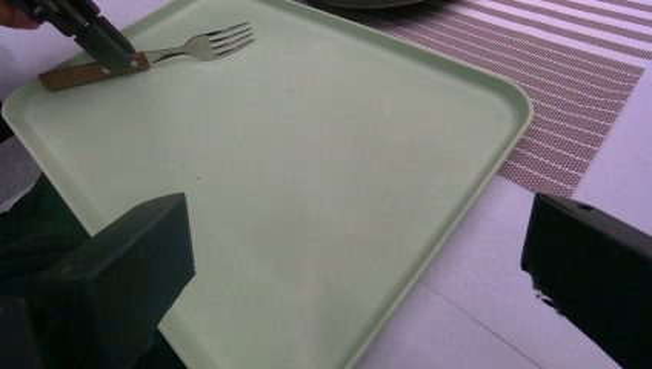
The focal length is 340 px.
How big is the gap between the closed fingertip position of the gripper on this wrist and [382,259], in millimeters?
87

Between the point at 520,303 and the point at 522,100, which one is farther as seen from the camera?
the point at 522,100

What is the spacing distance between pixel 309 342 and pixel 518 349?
10.1 centimetres

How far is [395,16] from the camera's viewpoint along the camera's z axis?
322mm

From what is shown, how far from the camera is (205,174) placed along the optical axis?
23.9 centimetres

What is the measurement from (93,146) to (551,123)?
34.7 centimetres

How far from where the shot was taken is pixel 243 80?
0.293 metres

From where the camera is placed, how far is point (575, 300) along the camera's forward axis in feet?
0.248

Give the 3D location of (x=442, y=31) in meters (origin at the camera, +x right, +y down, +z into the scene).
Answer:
(0.106, -0.138, 0.301)

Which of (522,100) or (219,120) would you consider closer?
(522,100)

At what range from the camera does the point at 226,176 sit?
0.235 meters

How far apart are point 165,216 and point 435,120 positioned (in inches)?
8.16

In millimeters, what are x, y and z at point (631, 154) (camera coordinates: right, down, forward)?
(193, -19, 210)

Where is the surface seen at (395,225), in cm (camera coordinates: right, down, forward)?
(4.2, 2.4, 19.9)

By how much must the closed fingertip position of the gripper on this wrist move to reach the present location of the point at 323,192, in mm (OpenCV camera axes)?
(-10, -1, 105)

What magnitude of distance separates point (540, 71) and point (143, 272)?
0.300 metres

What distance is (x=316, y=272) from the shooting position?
18.9 centimetres

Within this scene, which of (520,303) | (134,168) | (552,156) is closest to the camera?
(520,303)

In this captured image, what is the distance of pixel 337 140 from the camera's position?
241 mm

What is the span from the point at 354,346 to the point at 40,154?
280 mm

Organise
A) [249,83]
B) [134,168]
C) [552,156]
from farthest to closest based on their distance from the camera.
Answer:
[249,83] → [134,168] → [552,156]

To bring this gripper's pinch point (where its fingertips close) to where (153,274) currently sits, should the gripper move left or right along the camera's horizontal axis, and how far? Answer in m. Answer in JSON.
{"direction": "left", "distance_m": 0.045}

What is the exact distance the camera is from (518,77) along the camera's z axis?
0.845 feet

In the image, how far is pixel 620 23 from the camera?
278 mm

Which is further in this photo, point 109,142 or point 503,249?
point 109,142

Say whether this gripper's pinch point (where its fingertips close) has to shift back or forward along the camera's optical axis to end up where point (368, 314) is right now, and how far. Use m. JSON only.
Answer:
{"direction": "forward", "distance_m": 0.060}

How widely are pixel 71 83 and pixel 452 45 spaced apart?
0.352m
